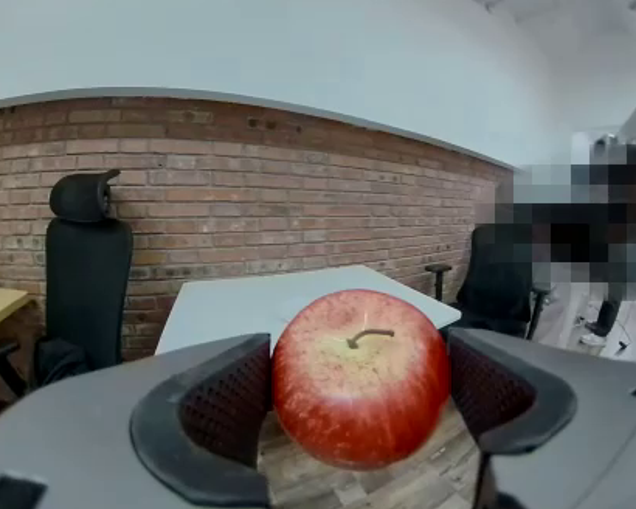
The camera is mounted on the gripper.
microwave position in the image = not in this picture
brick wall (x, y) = (241, 199)
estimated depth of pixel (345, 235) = 1.07 meters
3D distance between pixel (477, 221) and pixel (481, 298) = 0.59 meters
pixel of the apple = (362, 374)
